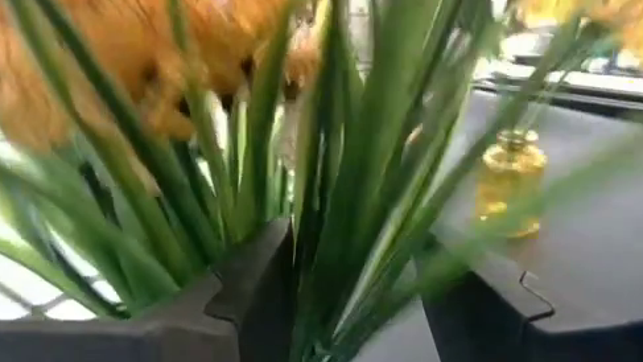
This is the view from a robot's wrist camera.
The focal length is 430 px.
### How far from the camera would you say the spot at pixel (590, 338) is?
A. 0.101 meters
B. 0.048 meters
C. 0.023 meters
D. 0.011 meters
B

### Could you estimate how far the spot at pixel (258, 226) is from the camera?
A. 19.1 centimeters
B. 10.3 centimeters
B

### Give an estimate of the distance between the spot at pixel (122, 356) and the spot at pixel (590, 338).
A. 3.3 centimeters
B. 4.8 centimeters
B

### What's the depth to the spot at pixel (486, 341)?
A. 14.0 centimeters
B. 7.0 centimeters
B

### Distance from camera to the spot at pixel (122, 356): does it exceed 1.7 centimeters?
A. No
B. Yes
B

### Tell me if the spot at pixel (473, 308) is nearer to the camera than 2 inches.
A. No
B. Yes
A

